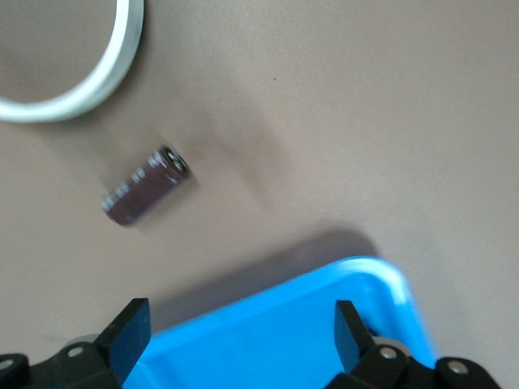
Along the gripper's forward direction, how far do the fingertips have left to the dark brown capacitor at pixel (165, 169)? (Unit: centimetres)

5.6 centimetres

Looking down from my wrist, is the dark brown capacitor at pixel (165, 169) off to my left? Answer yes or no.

yes

